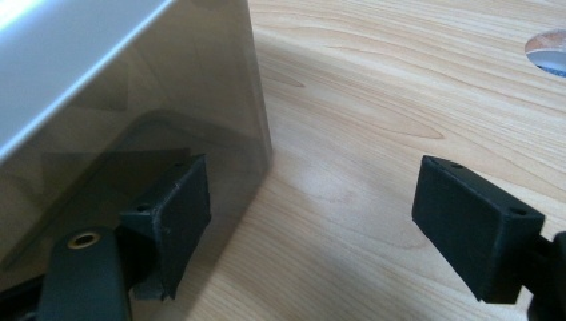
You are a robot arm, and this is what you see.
Guess how far pixel (518, 94) is from the lens. Measure in inches. Reply in plain English. Around 7.0 inches.
Estimate the true distance between pixel (289, 183) and pixel (445, 70). Measure in inches. Reply in plain English. The distance is about 5.3 inches.
Could you work out the distance between pixel (518, 94) and pixel (184, 230), in inches? Reply in plain English. Roughly 8.1 inches in a straight line.
Pixel (447, 183) or pixel (445, 70): which one is nearer the camera? Reply in plain English. It's pixel (447, 183).
For this image, is pixel (289, 183) less than 3 inches away from the camera? No
